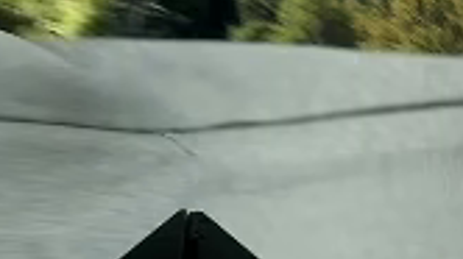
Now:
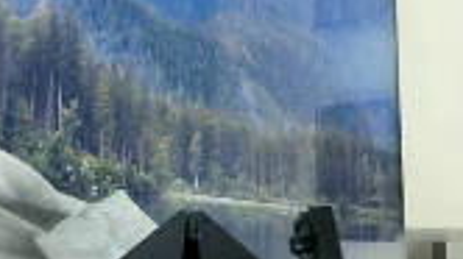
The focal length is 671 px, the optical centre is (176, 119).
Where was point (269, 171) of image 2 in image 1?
out of view
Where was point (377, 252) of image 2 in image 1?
out of view
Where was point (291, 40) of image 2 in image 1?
out of view
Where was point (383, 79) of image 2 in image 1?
out of view
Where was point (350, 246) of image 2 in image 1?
out of view
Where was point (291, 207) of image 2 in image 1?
out of view
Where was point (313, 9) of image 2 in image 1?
out of view
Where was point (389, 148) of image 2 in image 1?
out of view
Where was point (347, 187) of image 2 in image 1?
out of view
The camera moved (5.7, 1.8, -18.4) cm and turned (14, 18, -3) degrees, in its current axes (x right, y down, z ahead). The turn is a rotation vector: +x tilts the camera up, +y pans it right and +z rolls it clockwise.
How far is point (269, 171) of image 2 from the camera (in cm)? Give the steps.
In image 1: out of view, so can't triangulate
Depth ≈ 92.2 cm
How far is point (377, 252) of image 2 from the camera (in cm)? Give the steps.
In image 1: out of view, so can't triangulate
Depth ≈ 113.4 cm
